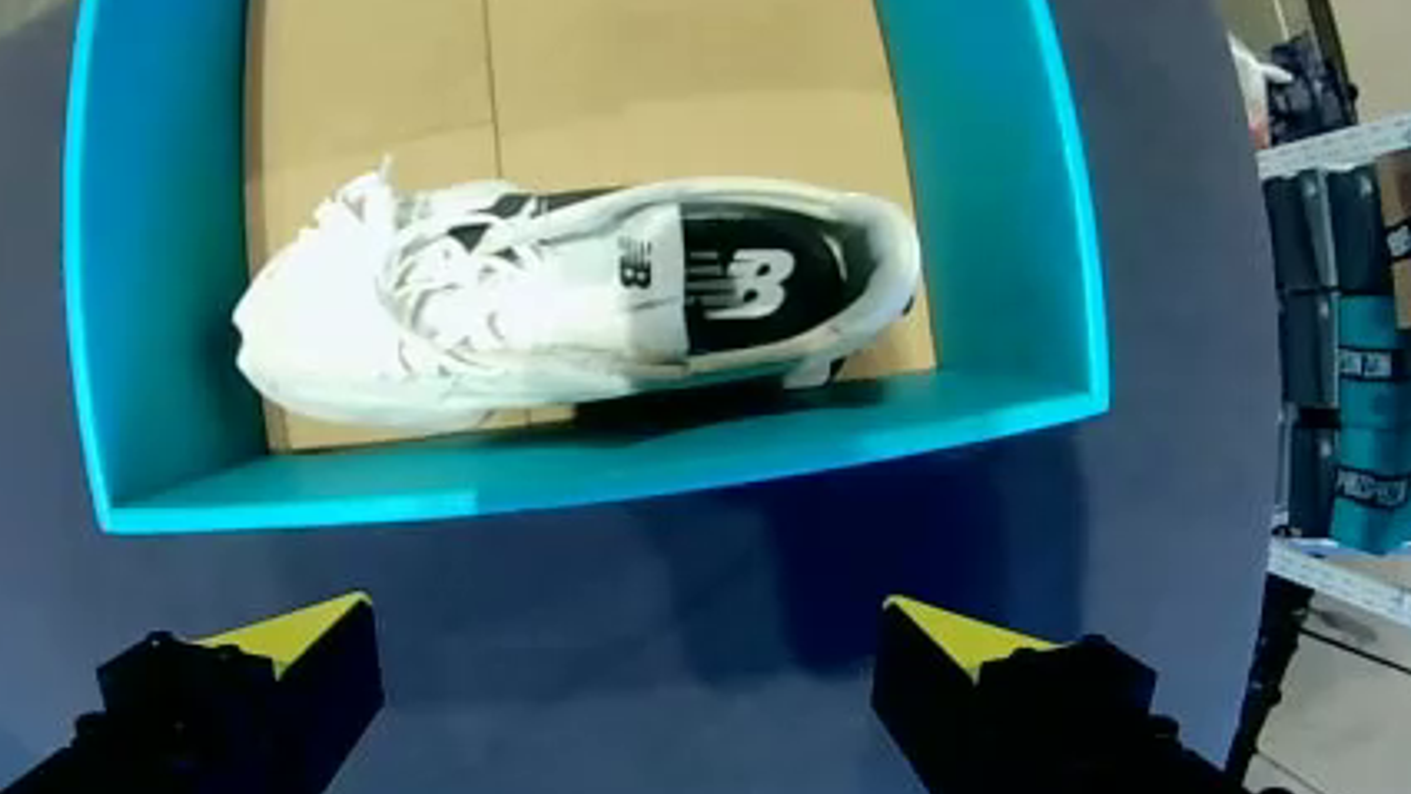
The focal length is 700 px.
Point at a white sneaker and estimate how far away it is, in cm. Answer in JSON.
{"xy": [426, 310], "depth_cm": 25.2}
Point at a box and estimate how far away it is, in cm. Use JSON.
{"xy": [625, 38], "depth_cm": 33.4}
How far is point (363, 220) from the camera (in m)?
0.25
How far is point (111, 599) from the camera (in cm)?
34.2
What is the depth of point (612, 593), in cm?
34.5
